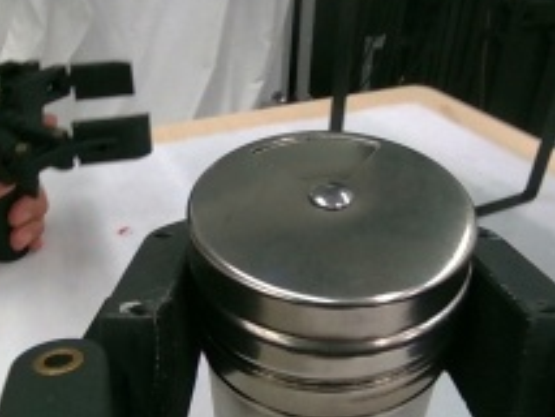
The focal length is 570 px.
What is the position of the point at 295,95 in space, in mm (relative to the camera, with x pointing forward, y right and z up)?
(2081, 65, 410)

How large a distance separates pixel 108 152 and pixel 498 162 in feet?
1.182

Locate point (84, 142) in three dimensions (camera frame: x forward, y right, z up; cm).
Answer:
(28.8, -9.8, 3.4)

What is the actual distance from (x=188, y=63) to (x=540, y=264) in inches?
58.10

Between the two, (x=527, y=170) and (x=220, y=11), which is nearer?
(x=527, y=170)

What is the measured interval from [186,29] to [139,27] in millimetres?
136

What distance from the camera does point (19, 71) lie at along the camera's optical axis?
0.359 meters

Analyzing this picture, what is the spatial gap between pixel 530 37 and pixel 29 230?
6.255 ft

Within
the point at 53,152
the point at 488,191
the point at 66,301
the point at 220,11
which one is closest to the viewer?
the point at 53,152

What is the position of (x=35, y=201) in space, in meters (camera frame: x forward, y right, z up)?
(0.350, -0.151, 0.004)

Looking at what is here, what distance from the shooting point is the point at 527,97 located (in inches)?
79.46

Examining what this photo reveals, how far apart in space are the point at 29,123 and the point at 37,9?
135.5cm

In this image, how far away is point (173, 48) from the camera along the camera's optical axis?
169.8 cm

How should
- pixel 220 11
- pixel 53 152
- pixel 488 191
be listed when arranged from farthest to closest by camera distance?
pixel 220 11, pixel 488 191, pixel 53 152

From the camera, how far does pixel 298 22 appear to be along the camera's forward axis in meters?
1.954

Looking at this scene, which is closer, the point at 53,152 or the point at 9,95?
the point at 53,152

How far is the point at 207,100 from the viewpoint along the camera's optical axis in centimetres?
176.9

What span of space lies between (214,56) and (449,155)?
4.243 feet

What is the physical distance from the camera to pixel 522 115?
2.060 m

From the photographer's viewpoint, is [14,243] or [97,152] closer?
[97,152]

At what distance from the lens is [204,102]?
1.756 metres

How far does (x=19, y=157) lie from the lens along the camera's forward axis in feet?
0.883

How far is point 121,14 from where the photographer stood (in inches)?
64.18
